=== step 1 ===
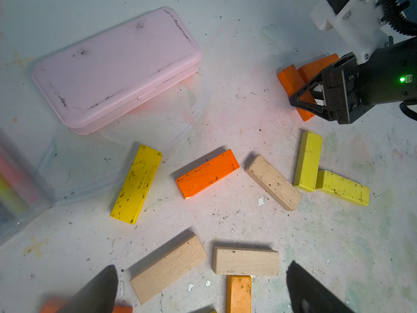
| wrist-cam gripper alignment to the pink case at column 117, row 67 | left: 10.4 cm, then up: 9.3 cm |
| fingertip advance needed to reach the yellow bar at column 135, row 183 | 12.0 cm |
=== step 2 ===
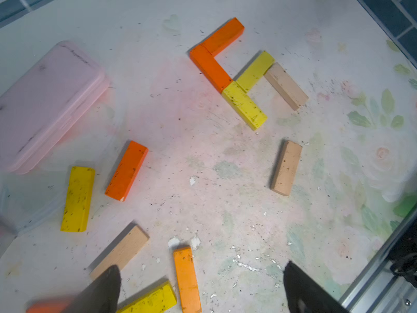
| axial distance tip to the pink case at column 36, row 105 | 20.4 cm |
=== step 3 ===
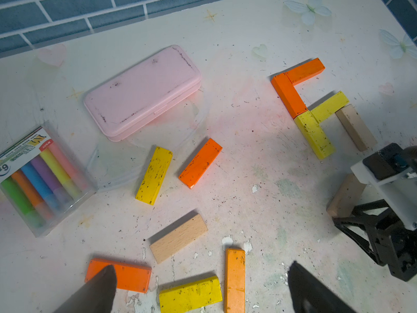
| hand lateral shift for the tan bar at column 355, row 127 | right: 30.2 cm |
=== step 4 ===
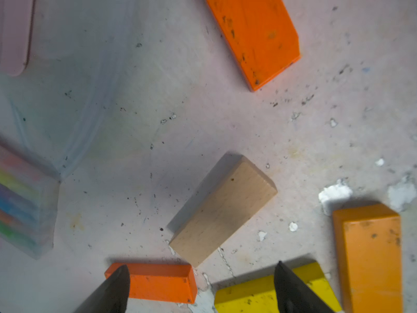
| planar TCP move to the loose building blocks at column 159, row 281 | left: 3.8 cm, then down: 7.0 cm |
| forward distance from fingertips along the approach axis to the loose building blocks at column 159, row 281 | 3.6 cm |
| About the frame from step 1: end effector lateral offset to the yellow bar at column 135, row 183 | left: 8.1 cm |
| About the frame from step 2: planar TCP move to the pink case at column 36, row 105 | left: 24.2 cm, then up: 4.8 cm |
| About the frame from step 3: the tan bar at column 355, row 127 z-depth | 34.5 cm |
